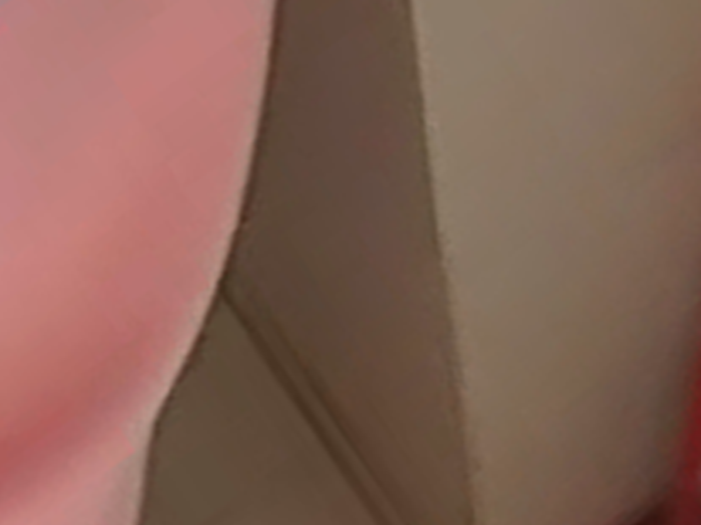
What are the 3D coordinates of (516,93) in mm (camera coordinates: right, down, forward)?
(66, -67, 939)

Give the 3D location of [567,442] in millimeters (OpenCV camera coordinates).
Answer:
(103, 85, 1124)

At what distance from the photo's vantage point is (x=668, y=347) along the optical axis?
1099 mm

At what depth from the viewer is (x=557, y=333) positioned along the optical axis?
1053mm

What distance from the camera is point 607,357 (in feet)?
3.560

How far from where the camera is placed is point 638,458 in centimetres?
116.0

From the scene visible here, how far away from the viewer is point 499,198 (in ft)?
3.214

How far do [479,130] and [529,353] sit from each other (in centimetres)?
14.8

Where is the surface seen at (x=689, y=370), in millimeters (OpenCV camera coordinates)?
(161, 51, 1122)

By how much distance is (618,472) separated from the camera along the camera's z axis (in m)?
1.163

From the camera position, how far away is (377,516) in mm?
1255

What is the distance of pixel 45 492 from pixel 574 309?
0.716 m

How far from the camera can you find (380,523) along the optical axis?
124.9 centimetres

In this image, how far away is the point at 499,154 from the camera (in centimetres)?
96.3
